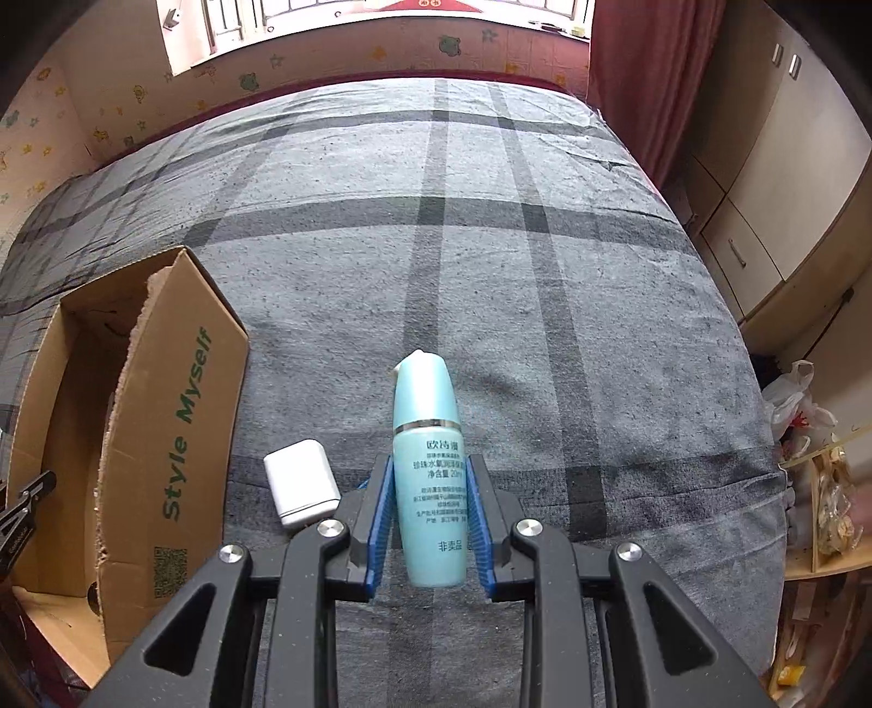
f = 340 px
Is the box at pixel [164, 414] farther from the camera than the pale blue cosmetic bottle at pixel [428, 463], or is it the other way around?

The box.

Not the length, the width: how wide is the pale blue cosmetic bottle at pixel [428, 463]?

0.025 m.

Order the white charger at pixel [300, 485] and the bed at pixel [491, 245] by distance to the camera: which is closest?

The white charger.

